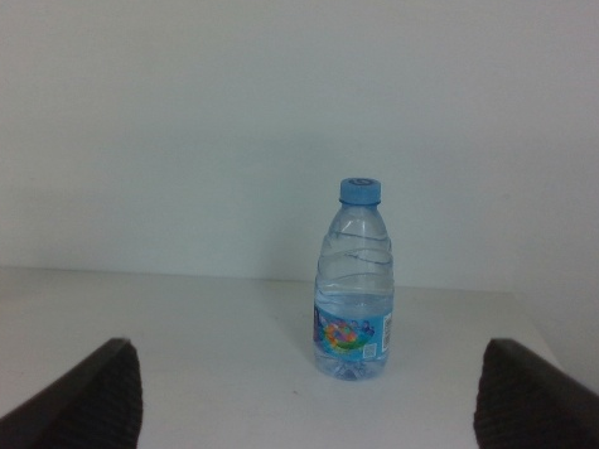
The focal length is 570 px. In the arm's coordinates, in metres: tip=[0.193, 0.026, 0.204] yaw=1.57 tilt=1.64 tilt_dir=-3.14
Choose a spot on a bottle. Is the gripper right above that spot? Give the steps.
Bottle: at (354, 265)
Where the gripper would land: below the image
Offset right in the image ≈ 0.052 m
Offset up in the image ≈ 0.324 m
Image right, in the arm's axes = (cos(yaw), sin(yaw)) = (cos(1.57), sin(1.57)) = (0.001, 1.000)
Image up, in the arm's axes = (-sin(yaw), cos(yaw)) = (-1.000, 0.001)
Move = offset right · image right + offset up · image up = 0.052 · (0.001, 1.000) + 0.324 · (-1.000, 0.001) = (-0.324, 0.052) m
Target = tip + move = (0.193, 0.026) + (-0.324, 0.052) = (-0.131, 0.078) m
Distance to move = √((-0.324)² + 0.052²) = 0.328 m
Lined up (within 0.02 m)? 0.328 ≥ 0.02, so no
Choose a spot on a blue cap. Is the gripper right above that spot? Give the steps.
Blue cap: at (361, 189)
Where the gripper would land: below the image
Offset right in the image ≈ 0.053 m
Offset up in the image ≈ 0.324 m
Image right, in the arm's axes = (cos(yaw), sin(yaw)) = (cos(1.57), sin(1.57)) = (0.001, 1.000)
Image up, in the arm's axes = (-sin(yaw), cos(yaw)) = (-1.000, 0.001)
Move = offset right · image right + offset up · image up = 0.053 · (0.001, 1.000) + 0.324 · (-1.000, 0.001) = (-0.324, 0.053) m
Target = tip + move = (0.193, 0.026) + (-0.324, 0.053) = (-0.131, 0.079) m
Distance to move = √((-0.324)² + 0.053²) = 0.328 m
Lined up (within 0.02 m)? 0.328 ≥ 0.02, so no
